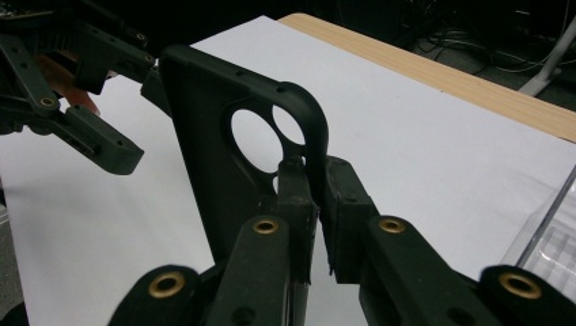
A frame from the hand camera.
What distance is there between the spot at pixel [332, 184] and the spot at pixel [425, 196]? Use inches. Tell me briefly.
I get 9.3 inches.
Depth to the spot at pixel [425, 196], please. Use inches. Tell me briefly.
Depth: 11.4 inches.
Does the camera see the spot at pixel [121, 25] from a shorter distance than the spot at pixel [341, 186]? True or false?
False
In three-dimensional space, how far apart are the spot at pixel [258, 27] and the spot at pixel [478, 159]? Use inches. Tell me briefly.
Close to 17.9 inches.
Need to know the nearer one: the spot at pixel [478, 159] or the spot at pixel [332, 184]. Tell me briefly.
The spot at pixel [332, 184] is closer to the camera.
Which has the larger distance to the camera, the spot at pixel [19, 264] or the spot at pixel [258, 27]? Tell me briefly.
The spot at pixel [258, 27] lies farther out.
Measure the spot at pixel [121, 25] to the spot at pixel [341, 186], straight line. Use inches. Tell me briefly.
Estimated: 8.0 inches.
